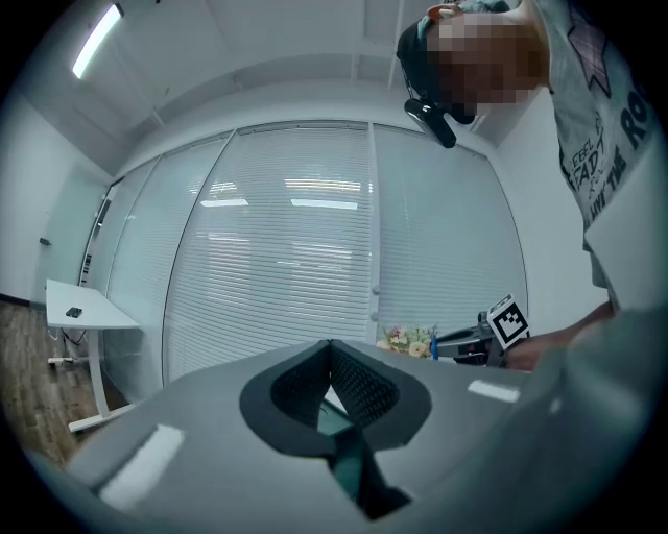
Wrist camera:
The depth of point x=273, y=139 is 0.939 meters.
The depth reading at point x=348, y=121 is 0.957 meters.
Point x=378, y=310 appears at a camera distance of 0.616 meters.
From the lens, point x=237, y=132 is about 0.998 meters away.
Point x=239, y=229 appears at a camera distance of 0.744 meters.
